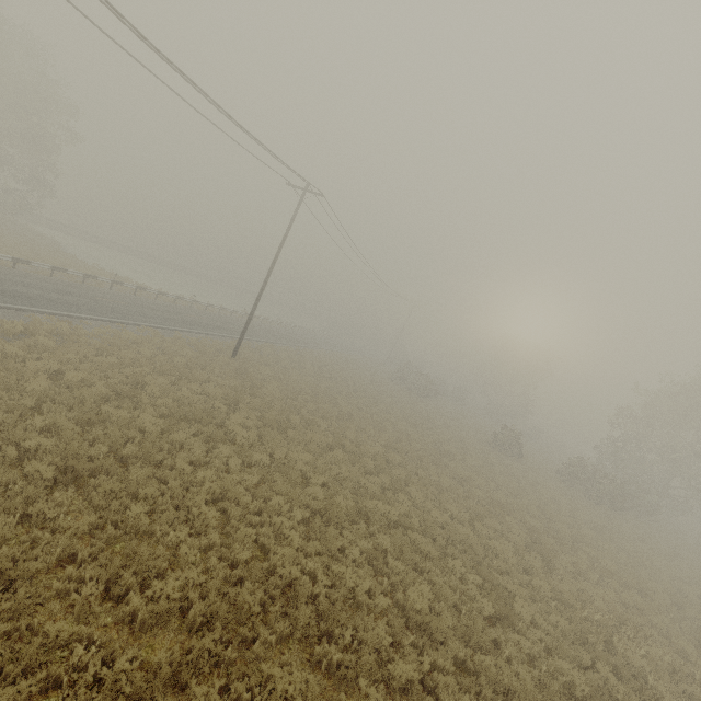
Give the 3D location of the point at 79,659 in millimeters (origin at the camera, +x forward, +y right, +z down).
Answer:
(5023, -3885, 4435)

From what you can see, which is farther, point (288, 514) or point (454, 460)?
point (454, 460)

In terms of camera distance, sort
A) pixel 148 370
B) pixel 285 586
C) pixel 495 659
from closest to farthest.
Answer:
pixel 285 586, pixel 495 659, pixel 148 370

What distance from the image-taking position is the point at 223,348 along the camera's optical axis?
78.4 feet

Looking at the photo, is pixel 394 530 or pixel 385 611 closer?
pixel 385 611

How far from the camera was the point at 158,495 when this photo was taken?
29.5ft

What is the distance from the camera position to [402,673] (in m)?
6.64

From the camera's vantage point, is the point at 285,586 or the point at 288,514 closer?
the point at 285,586

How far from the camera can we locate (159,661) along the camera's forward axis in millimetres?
5383

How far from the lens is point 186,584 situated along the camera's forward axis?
699 centimetres

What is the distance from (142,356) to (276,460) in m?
9.05

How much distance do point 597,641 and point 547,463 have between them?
30.5 m

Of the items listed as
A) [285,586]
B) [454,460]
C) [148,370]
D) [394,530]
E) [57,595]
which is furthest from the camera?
[454,460]

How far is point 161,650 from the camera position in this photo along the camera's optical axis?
5379 millimetres

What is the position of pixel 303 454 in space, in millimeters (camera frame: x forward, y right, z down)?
(14406, -1913, 4254)

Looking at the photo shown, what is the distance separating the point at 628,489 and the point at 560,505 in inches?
527

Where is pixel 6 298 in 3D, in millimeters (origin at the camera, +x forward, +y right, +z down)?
(16016, -15740, -2377)

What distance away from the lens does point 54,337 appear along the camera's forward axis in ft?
47.7

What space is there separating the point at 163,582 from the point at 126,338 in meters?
14.7
